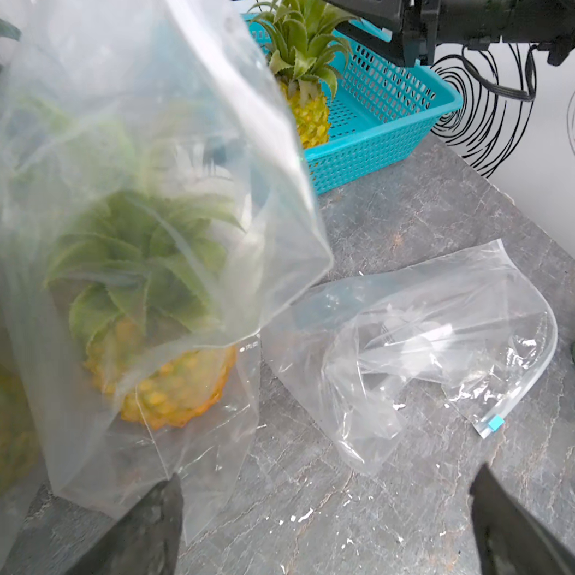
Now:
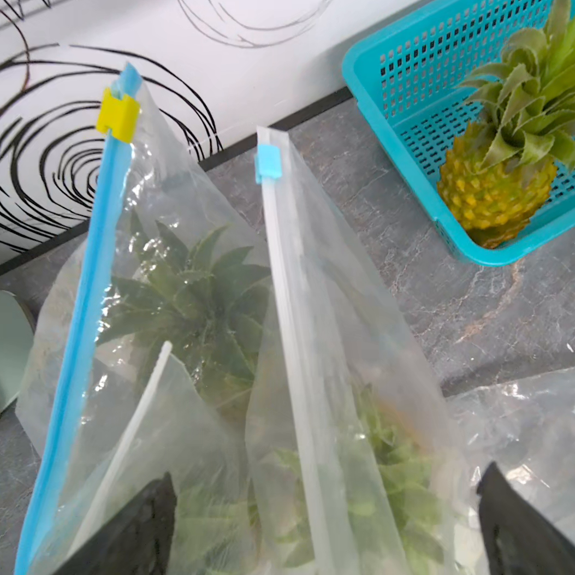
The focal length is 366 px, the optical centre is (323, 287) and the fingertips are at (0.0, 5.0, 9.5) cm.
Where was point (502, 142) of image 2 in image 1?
[280, 58]
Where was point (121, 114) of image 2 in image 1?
out of view
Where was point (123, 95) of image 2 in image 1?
out of view
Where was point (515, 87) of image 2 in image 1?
[285, 17]
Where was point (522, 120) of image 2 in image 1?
[293, 41]
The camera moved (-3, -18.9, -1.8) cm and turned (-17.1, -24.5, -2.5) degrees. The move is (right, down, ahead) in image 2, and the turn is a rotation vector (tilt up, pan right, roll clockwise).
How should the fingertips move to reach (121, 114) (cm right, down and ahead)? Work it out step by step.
In image 1: out of view, so can't triangulate
Depth by eye ≈ 12.2 cm
Right of the camera ≈ -6.7 cm
Down from the camera ≈ -5.4 cm
Offset = (right, down, depth) − fingertips = (-6.7, -5.4, 12.2) − (0.0, 5.0, 9.5) = (-6.7, -10.4, 2.7) cm
Would the fingertips close on that exact spot? no
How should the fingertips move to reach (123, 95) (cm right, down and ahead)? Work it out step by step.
In image 1: out of view, so can't triangulate
Depth by eye ≈ 12.2 cm
Right of the camera ≈ -6.7 cm
Down from the camera ≈ -6.0 cm
Offset = (right, down, depth) − fingertips = (-6.7, -6.0, 12.2) − (0.0, 5.0, 9.5) = (-6.7, -11.0, 2.7) cm
Would the fingertips close on that exact spot? no
